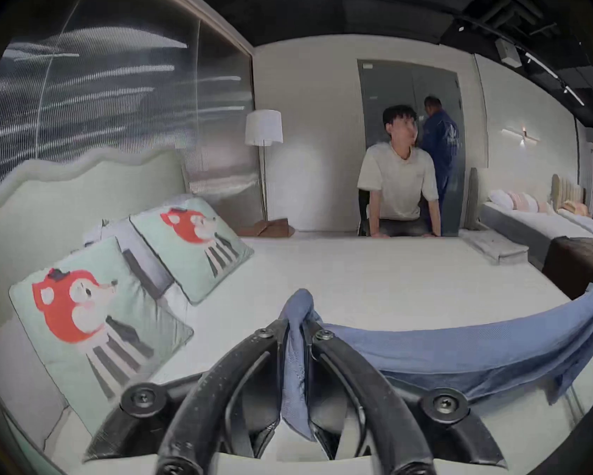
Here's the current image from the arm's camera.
Question: i need the depth for the spot at x=249, y=294
Answer: approx. 0.63m

Question: Between the spot at x=202, y=148 and the spot at x=354, y=113, which is nearer the lens?
Answer: the spot at x=202, y=148

Question: Q: distance between the spot at x=249, y=294 and the spot at x=344, y=186?
Answer: approx. 2.05m

Question: From where the camera stands, is the spot at x=155, y=265 or the spot at x=281, y=102 closer?
Answer: the spot at x=155, y=265

Question: Say which is nearer to the lens: the spot at x=217, y=88 or the spot at x=344, y=186.
Answer: the spot at x=217, y=88

Question: So how far is the spot at x=281, y=102 from the spot at x=155, y=265?
Answer: approx. 2.37m

